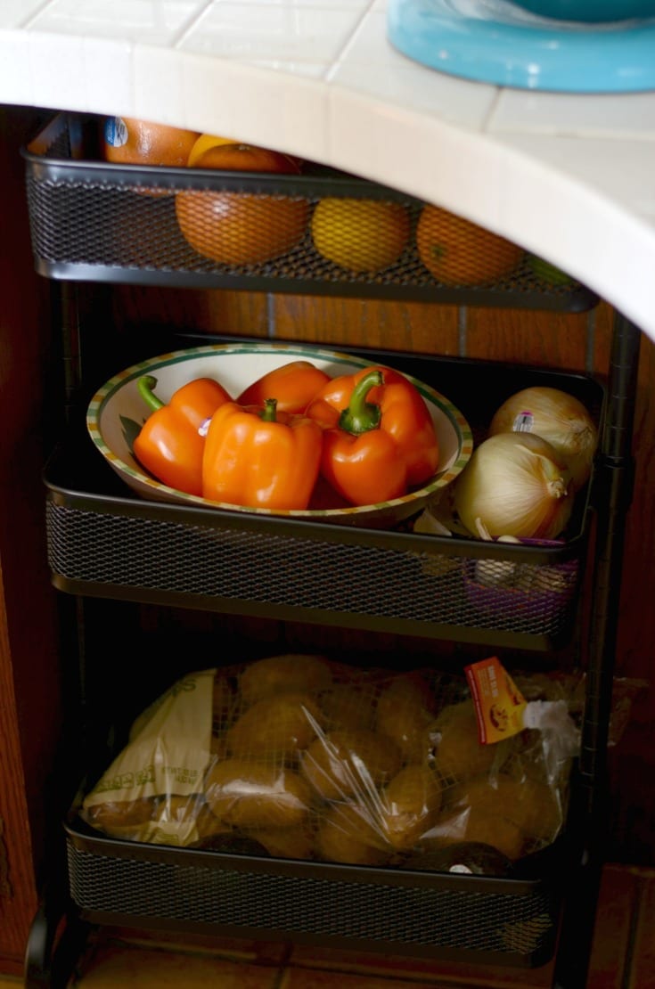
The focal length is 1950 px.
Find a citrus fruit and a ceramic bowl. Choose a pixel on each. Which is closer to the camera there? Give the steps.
Citrus fruit: pixel (242, 210), depth ≈ 131.5 cm
Ceramic bowl: pixel (234, 375), depth ≈ 157.0 cm
Comparison: 131.5 < 157.0
Answer: citrus fruit
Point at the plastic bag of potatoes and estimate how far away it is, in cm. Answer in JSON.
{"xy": [333, 769], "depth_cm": 160.7}
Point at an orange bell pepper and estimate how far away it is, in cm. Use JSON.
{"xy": [374, 435], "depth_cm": 141.5}
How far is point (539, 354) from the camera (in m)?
1.61
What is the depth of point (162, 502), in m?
1.43
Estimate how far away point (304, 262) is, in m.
1.32
